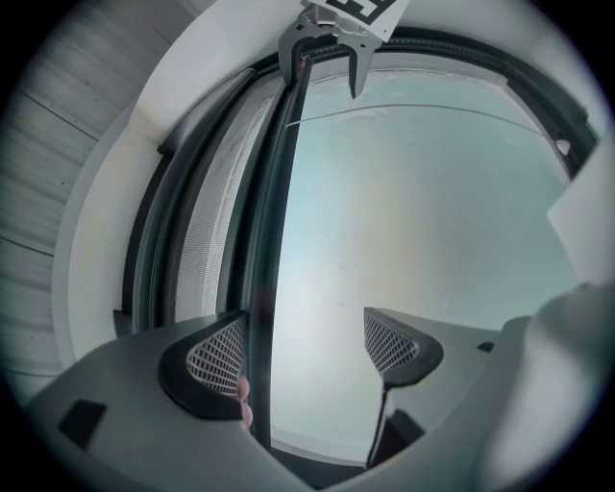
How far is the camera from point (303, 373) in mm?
129

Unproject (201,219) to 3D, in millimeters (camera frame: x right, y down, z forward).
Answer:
(-171, -39, 199)

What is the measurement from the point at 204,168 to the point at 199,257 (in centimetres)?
14.3

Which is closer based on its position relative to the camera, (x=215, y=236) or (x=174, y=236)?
(x=174, y=236)

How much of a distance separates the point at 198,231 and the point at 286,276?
0.162m

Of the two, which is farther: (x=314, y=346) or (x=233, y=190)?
(x=233, y=190)

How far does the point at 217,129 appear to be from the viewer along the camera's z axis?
190 millimetres

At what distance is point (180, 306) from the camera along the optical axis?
158mm

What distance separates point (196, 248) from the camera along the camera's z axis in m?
0.192

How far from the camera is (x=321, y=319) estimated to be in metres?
0.142

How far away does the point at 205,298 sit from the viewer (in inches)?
7.89

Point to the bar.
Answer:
[273, 240]

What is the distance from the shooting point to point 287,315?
148mm

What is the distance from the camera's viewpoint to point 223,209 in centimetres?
23.6

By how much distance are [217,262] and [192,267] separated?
0.040 meters

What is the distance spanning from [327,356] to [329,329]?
3.2 cm

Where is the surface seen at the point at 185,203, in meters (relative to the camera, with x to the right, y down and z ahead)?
(-0.171, -0.057, 0.164)

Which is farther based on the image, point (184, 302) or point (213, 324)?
point (184, 302)
